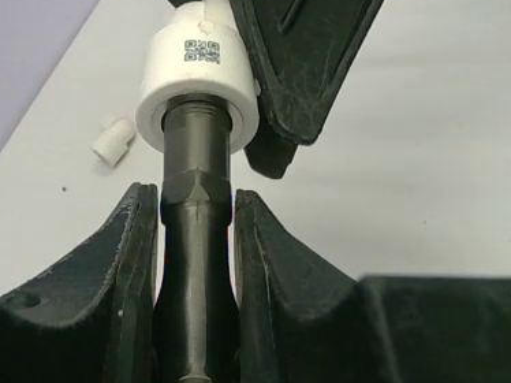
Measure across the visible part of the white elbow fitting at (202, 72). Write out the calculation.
Actual size: about 3.2 cm
Edges: (144, 71), (251, 73)
Apparent size = sqrt((251 - 144)^2 + (73 - 71)^2) = 107 px
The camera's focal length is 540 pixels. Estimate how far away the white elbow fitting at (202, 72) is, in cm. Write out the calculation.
Depth = focal length * actual size / apparent size = 540 * 3.2 / 107 = 16.1 cm
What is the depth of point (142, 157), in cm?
62.0
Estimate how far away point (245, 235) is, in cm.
10.9
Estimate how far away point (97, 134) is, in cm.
69.0
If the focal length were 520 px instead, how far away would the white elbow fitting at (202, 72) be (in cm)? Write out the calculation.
Depth = focal length * actual size / apparent size = 520 * 3.2 / 107 = 15.6 cm
